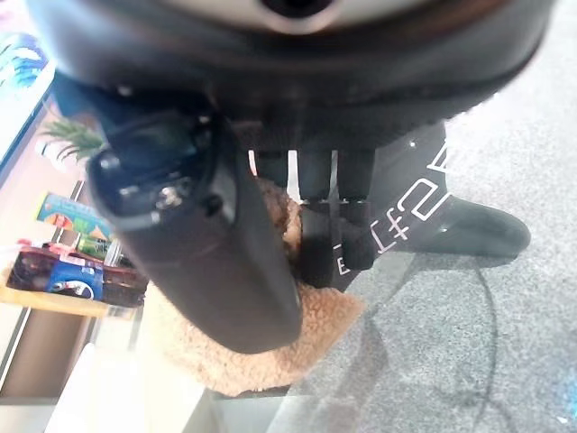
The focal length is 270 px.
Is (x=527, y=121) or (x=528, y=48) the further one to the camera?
(x=527, y=121)

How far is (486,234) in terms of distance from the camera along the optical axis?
37.2 cm

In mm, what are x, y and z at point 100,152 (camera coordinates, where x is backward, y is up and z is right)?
(-50, 14, -36)

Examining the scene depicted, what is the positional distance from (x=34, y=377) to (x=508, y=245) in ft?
5.33

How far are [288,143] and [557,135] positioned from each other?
52.6 cm

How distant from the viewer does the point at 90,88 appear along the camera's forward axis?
0.05 meters

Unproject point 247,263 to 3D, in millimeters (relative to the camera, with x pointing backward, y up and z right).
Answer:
(-59, -8, -9)

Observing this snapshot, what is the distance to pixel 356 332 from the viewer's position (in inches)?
20.96

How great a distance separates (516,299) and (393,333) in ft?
0.61

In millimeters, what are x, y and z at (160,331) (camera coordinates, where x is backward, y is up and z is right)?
(-101, -39, -48)

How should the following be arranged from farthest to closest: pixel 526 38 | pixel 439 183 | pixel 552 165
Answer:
pixel 552 165
pixel 439 183
pixel 526 38

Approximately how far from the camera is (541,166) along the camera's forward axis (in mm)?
402

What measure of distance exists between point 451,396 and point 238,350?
0.43m

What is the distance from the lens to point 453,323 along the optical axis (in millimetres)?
411

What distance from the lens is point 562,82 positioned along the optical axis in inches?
16.25

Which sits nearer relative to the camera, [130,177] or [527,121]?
[130,177]

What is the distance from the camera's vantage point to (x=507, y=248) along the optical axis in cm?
38.5

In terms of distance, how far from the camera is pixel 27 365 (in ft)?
3.53

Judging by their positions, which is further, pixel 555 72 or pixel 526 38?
pixel 555 72

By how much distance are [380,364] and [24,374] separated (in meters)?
1.41

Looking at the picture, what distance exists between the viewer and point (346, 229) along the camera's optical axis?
0.11m

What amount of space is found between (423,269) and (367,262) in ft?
1.35

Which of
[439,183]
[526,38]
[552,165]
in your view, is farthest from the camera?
[552,165]
